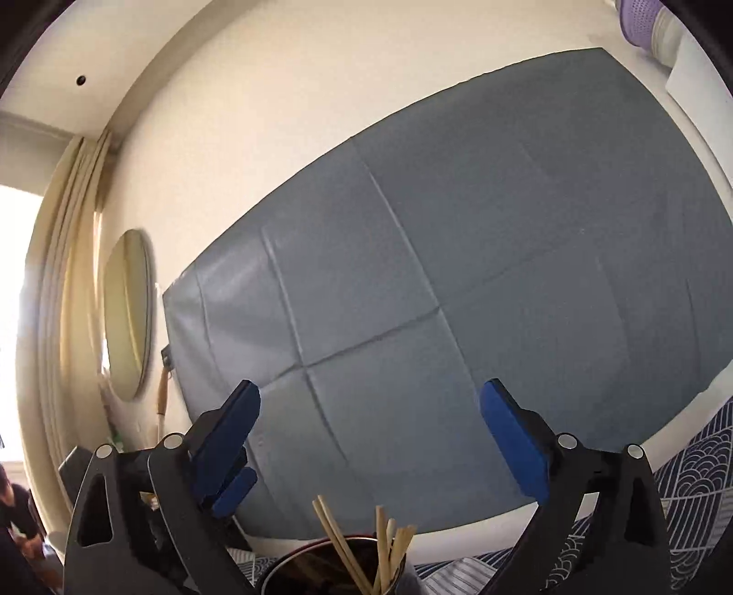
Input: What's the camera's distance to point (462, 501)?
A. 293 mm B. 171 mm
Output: A. 293 mm
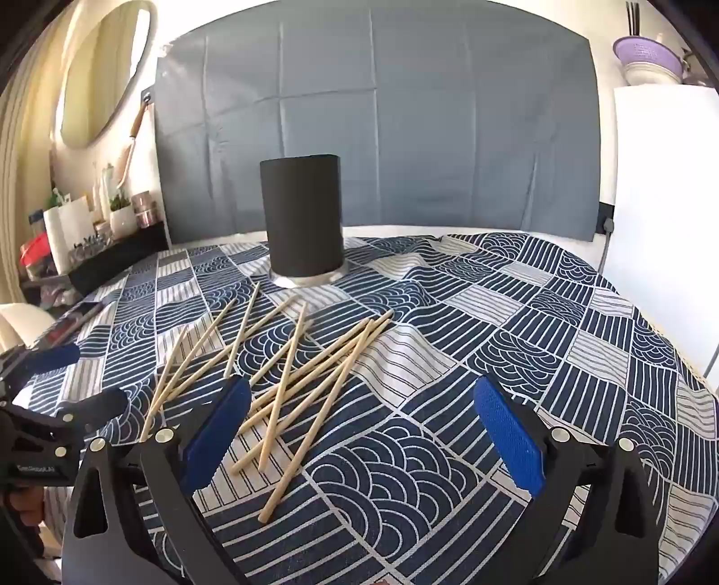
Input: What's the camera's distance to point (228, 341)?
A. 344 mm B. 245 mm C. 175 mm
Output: B. 245 mm
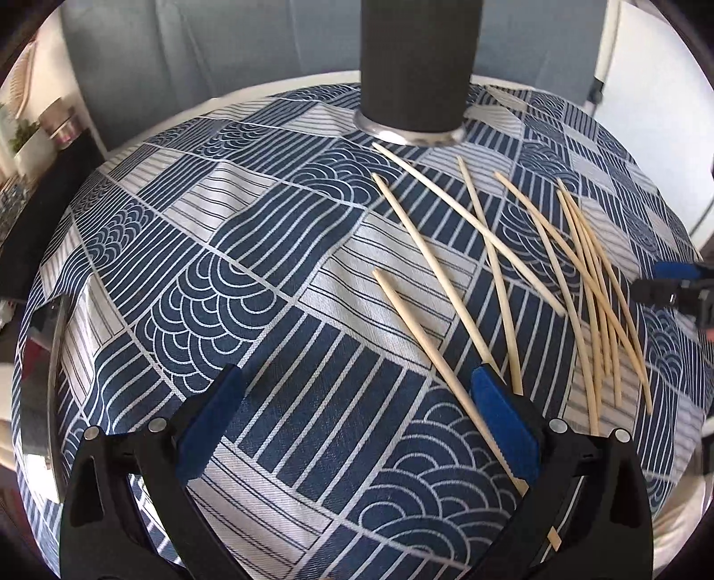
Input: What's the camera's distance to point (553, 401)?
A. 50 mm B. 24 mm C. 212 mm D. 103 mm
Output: D. 103 mm
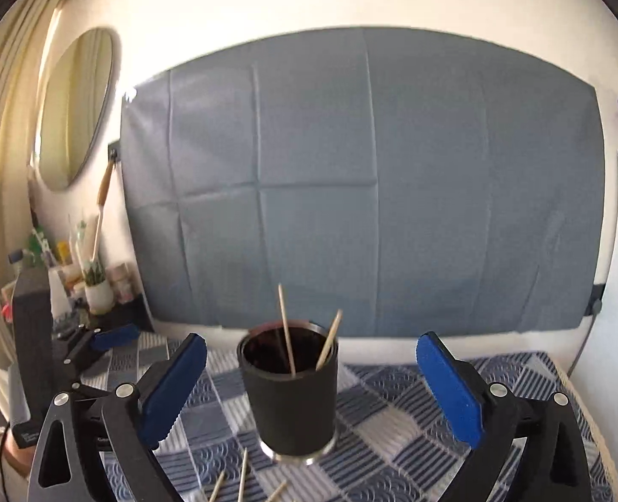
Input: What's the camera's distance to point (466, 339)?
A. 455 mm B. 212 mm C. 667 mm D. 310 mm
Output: A. 455 mm
